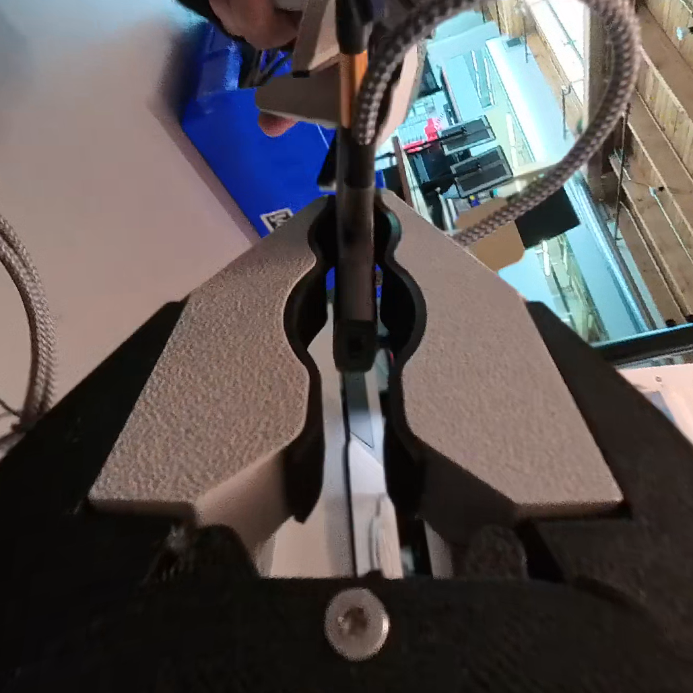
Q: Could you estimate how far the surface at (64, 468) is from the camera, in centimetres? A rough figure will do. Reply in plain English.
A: The depth of the surface at (64, 468) is 7 centimetres.
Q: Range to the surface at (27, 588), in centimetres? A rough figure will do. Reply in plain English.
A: The surface at (27, 588) has a depth from the camera of 6 centimetres.
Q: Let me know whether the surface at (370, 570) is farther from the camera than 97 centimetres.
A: no
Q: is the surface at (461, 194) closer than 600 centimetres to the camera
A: yes
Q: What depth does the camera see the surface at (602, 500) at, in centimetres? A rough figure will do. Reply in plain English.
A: The surface at (602, 500) is at a depth of 7 centimetres.
